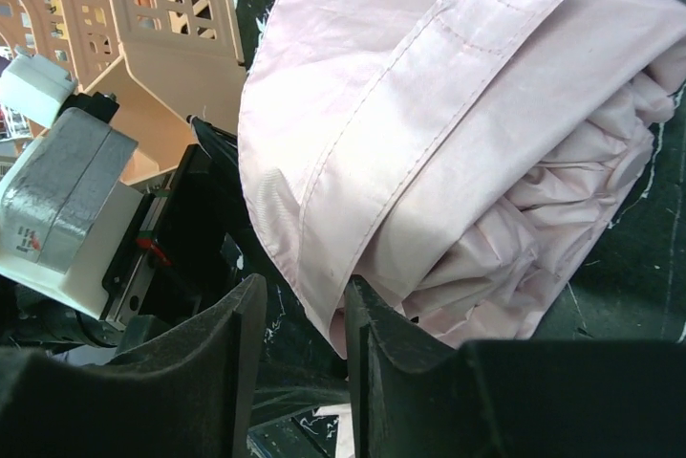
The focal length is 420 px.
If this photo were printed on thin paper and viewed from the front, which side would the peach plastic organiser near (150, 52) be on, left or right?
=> Left.
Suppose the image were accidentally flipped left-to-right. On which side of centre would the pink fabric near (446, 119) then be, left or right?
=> Left.
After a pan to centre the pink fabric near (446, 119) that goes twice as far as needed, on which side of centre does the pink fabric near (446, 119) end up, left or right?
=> Left.
